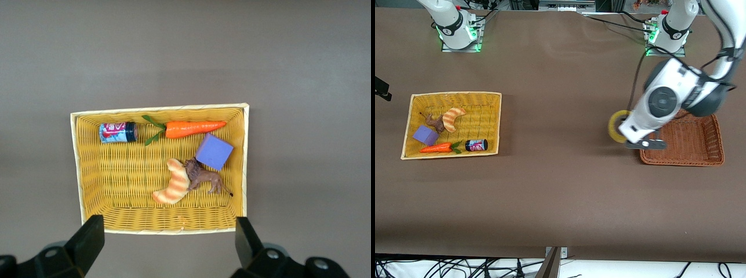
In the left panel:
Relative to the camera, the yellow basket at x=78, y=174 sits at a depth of 512 mm.
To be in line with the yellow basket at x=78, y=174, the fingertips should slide 234 mm to the left.
